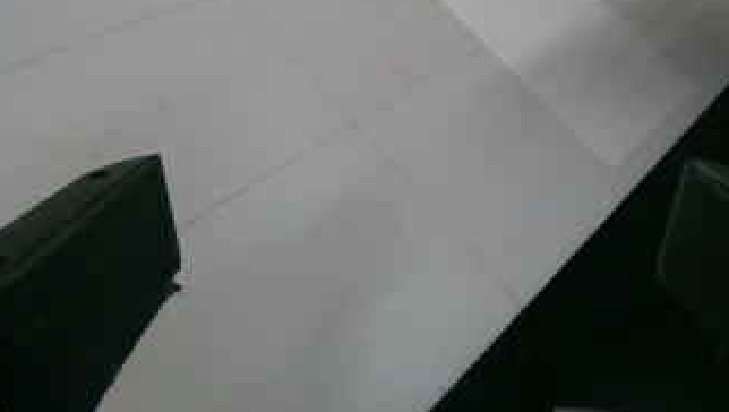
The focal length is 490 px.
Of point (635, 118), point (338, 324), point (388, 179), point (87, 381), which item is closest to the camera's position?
point (87, 381)

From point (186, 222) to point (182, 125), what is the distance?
43 mm

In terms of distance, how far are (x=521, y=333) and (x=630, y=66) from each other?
18.4 centimetres

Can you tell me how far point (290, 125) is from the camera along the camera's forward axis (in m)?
0.213

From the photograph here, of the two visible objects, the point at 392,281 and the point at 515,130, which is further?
the point at 515,130

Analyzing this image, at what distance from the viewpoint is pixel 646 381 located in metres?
0.221

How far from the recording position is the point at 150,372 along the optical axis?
0.516 feet

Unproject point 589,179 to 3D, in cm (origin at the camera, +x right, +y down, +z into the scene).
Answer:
(11.2, -1.3, 24.0)

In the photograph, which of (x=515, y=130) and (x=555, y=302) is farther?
(x=515, y=130)

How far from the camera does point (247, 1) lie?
0.784ft

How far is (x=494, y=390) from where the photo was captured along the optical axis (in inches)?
7.51

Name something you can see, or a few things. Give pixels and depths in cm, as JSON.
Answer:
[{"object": "paper sheet", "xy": [562, 50], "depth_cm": 27.9}]

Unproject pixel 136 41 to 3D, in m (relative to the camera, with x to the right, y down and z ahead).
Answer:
(-0.096, -0.070, 0.214)

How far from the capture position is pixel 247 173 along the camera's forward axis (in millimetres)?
198

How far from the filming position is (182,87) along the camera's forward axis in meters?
0.209

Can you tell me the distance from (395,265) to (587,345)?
0.351 feet

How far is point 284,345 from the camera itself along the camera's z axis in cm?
17.1
